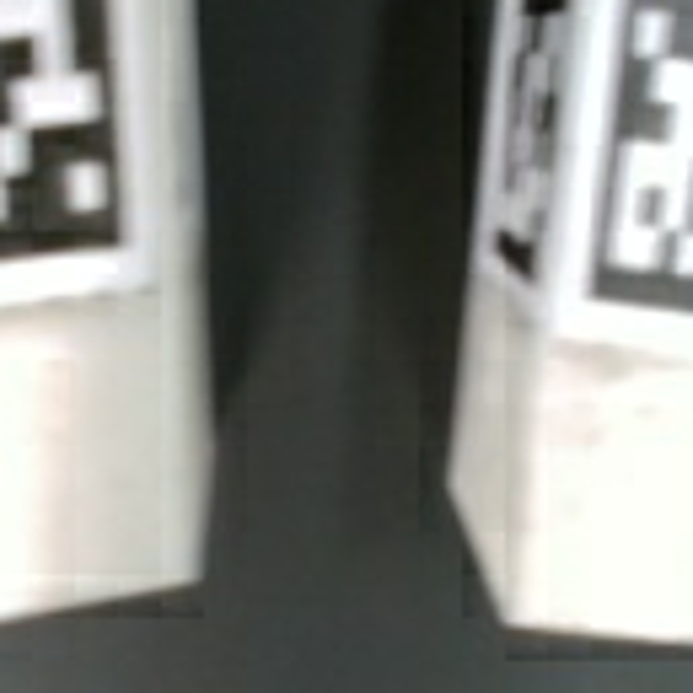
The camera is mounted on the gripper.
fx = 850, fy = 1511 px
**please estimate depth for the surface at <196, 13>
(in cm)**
Estimated at 11.3 centimetres.

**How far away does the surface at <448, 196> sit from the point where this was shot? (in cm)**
Roughly 12.0 centimetres from the viewpoint.

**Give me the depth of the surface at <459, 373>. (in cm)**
About 12.3 centimetres.

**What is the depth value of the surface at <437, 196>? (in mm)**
Roughly 120 millimetres from the viewpoint.

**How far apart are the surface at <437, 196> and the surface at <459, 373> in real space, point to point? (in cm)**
Estimated: 1.5 centimetres.

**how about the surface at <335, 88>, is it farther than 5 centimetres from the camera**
yes

